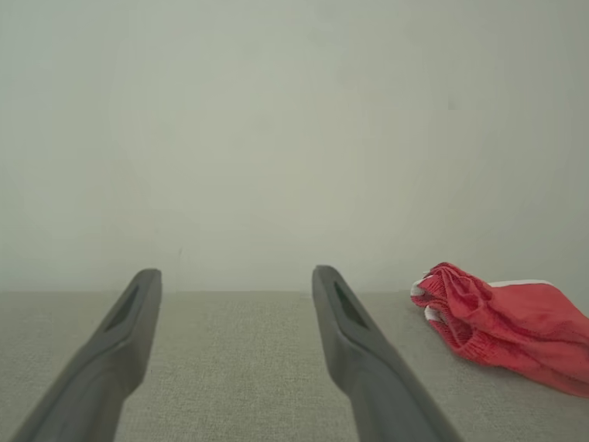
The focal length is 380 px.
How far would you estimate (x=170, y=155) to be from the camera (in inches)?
21.84

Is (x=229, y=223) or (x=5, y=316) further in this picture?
(x=229, y=223)

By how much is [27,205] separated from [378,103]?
0.551 m

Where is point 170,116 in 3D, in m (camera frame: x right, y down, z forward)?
(-0.175, -0.148, 0.542)

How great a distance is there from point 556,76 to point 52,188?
72.6 cm

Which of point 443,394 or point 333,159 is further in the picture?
point 333,159

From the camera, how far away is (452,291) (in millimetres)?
356

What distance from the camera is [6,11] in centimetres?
50.6

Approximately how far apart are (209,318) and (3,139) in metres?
0.448

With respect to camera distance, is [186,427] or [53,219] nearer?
[186,427]

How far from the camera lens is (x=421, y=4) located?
0.524 metres

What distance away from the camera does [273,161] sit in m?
0.561

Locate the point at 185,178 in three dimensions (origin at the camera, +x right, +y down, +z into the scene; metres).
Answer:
(-0.162, -0.064, 0.563)

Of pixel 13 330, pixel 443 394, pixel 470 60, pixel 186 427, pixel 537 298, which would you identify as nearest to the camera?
pixel 186 427

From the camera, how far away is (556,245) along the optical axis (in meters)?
0.598

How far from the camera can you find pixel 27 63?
1.707 ft

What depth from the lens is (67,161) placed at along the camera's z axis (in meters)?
0.552

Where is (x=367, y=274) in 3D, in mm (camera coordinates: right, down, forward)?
(113, 84, 606)

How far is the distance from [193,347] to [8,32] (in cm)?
52.0

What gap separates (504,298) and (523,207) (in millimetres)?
316

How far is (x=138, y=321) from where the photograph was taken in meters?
0.084

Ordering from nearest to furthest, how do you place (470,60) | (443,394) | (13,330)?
(443,394), (13,330), (470,60)

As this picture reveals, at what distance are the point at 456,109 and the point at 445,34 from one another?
0.093 m
